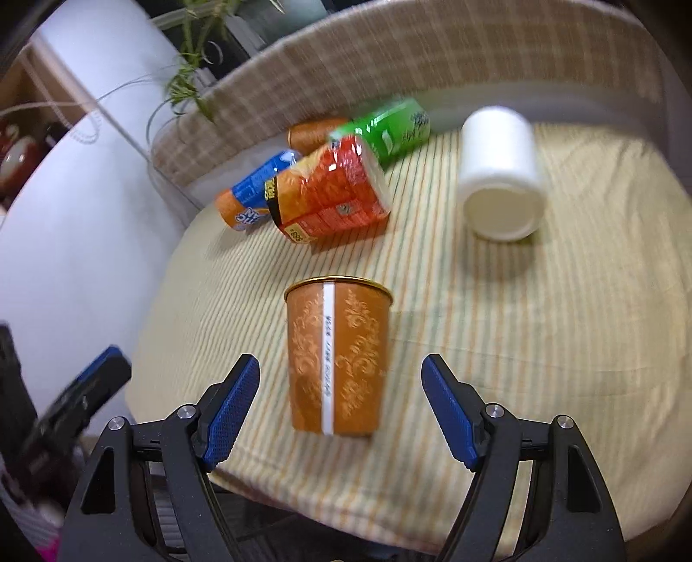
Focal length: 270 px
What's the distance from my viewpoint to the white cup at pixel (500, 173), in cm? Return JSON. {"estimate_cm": 13.2}
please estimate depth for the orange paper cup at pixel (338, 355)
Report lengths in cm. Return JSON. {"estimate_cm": 13.1}
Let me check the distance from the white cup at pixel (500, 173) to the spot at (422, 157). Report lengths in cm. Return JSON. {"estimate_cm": 15.7}
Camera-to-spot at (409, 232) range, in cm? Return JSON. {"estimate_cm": 22.3}
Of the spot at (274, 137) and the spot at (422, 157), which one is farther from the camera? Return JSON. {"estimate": "spot at (274, 137)"}
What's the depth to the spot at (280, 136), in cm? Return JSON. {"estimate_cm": 36.3}
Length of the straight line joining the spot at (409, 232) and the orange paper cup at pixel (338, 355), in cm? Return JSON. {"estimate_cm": 13.7}
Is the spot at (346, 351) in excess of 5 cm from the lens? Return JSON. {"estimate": true}
